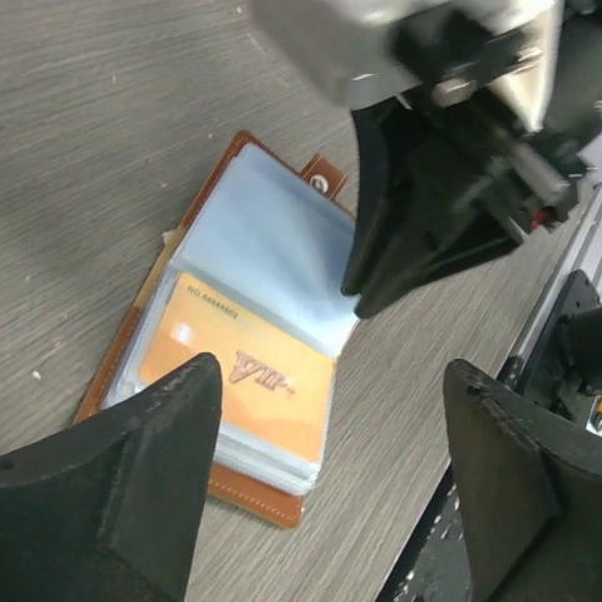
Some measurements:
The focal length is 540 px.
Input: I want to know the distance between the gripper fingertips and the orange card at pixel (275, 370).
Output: Roughly 9.0 centimeters.
